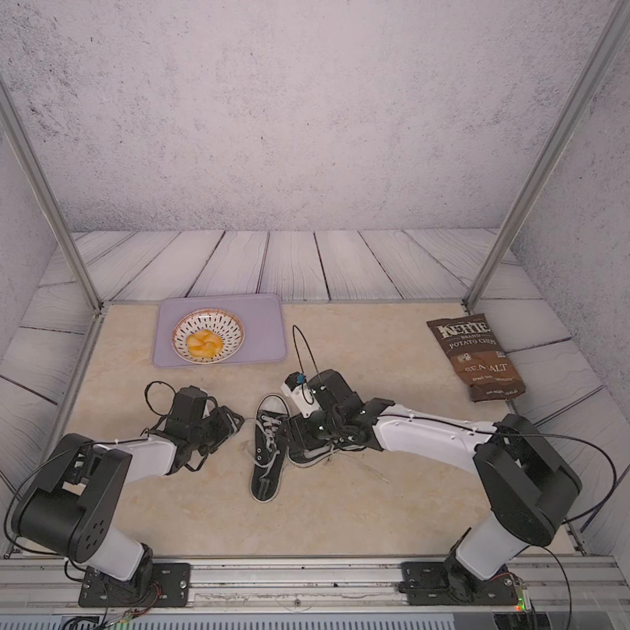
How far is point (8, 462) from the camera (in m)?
0.849
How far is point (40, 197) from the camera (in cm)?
96.3
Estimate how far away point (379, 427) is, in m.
0.622
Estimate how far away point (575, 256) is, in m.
0.856
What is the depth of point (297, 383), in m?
0.808
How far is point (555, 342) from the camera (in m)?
0.920
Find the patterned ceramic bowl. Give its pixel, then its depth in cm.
(202, 335), 110.6 cm
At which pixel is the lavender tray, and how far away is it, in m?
(229, 327), 1.152 m
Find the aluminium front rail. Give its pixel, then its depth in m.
(216, 584), 0.757 m
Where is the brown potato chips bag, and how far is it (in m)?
(490, 376), 1.021 m
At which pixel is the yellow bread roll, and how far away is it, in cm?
(202, 344), 108.2 cm
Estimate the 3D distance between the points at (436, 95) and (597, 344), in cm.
61.1
